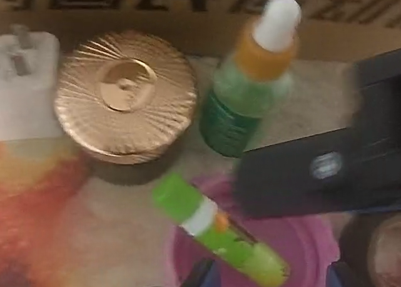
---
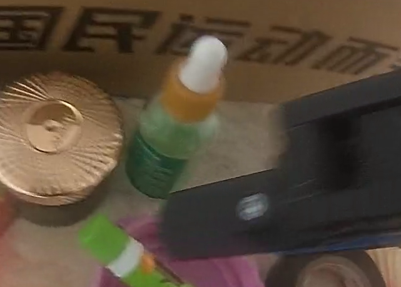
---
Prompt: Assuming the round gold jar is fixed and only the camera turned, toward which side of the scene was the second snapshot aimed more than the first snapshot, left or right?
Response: Right

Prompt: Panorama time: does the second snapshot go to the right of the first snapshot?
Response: Yes

